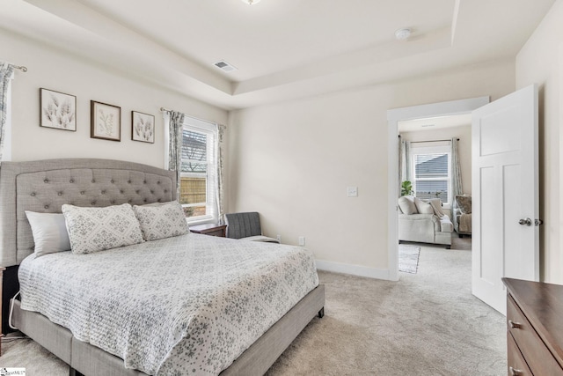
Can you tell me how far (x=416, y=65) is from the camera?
9.46ft

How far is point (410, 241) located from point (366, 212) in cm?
271

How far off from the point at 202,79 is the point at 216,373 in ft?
10.2

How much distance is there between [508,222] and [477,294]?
91 centimetres

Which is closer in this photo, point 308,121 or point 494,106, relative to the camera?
point 494,106

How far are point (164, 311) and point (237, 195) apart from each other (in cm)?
337

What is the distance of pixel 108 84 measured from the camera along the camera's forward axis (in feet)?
9.51

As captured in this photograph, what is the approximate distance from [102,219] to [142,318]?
1410mm

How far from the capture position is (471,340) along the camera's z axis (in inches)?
81.0

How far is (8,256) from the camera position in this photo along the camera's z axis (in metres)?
2.12

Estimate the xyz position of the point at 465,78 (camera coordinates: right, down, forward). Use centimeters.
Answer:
(207, -123, 296)

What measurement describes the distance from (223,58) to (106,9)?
3.88 ft

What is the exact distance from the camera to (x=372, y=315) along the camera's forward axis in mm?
2469

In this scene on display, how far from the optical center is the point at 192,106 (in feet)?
12.9

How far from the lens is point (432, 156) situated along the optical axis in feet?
23.6

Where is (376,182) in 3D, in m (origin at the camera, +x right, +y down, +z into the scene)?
(1.24, -0.07, 3.44)

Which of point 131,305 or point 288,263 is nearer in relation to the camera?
point 131,305

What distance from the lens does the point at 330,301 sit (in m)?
2.79

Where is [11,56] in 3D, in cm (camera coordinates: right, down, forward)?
(-228, -111, 223)

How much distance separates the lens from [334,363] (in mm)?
1810

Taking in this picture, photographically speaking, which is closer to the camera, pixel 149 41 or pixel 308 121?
pixel 149 41

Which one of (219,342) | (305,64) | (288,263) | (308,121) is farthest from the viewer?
(308,121)

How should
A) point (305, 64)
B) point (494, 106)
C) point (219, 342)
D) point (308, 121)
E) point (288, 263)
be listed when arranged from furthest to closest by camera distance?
point (308, 121), point (305, 64), point (494, 106), point (288, 263), point (219, 342)
